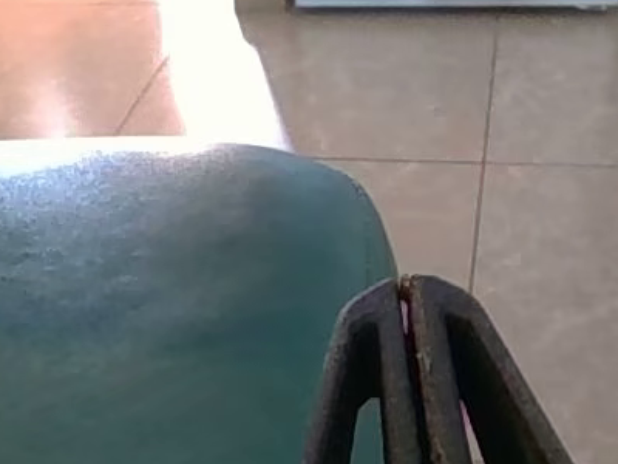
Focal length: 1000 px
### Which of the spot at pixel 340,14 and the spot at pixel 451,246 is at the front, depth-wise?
The spot at pixel 451,246 is nearer.

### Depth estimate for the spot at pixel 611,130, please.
1.52 m.

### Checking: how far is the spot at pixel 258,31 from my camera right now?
Approximately 1.91 m.

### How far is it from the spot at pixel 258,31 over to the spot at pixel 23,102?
About 0.45 m apart.

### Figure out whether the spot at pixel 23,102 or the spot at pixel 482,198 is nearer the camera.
I'd say the spot at pixel 482,198.

